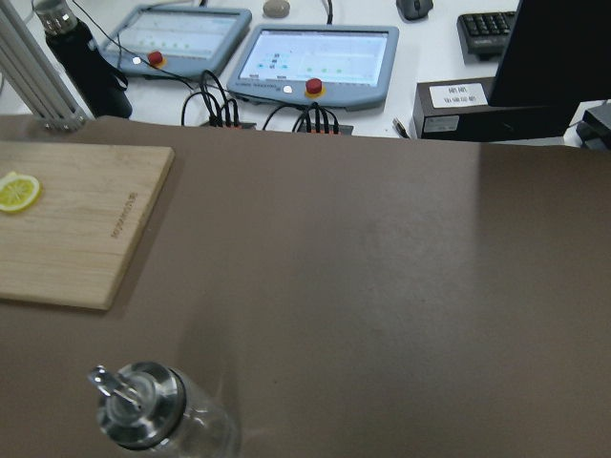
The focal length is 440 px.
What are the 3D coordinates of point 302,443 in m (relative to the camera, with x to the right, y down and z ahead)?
(-0.004, 0.197, 0.402)

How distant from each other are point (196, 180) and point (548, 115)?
52.2cm

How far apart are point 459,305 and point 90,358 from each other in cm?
39.3

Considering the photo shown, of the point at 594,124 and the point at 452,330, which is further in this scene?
the point at 594,124

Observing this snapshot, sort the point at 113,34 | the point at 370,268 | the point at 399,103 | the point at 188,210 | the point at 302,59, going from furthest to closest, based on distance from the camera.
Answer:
the point at 113,34 > the point at 302,59 > the point at 399,103 > the point at 188,210 > the point at 370,268

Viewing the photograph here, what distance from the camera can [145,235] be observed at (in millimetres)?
553

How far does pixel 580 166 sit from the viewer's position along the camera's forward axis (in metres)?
0.54

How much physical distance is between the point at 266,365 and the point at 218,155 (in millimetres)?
307

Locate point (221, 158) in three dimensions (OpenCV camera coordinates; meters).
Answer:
(-0.119, -0.095, 0.611)

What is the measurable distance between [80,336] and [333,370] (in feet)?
0.92

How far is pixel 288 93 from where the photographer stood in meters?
0.78

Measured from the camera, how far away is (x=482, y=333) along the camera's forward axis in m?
0.44

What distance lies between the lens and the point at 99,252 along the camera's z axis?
1.721ft

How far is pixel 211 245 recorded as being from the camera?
1.749ft

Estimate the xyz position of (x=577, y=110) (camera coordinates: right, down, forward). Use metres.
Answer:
(0.429, -0.187, 0.699)

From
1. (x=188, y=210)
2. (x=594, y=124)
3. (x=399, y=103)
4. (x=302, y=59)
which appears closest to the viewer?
(x=188, y=210)

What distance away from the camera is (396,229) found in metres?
0.52

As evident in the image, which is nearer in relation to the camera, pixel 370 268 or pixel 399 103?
pixel 370 268

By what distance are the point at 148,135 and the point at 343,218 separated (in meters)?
0.32

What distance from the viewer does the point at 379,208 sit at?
1.761 ft

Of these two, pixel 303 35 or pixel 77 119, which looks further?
pixel 303 35

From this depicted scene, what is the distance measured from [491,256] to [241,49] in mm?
674

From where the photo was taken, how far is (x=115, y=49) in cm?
92.9
